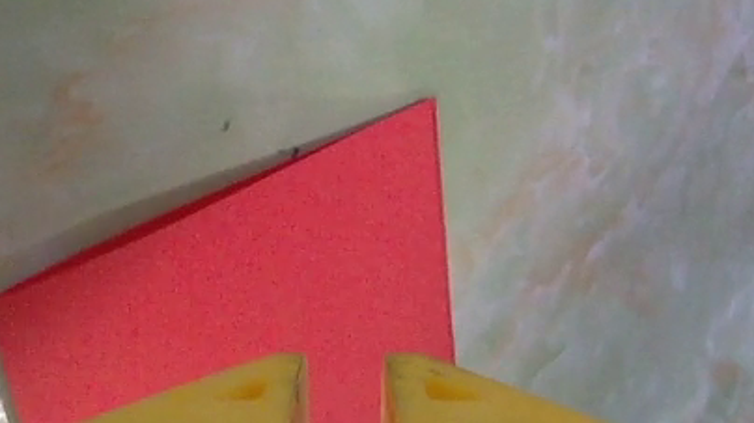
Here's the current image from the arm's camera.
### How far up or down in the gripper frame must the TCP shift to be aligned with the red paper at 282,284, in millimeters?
down by 24 mm

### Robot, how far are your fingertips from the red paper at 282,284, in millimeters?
46 mm

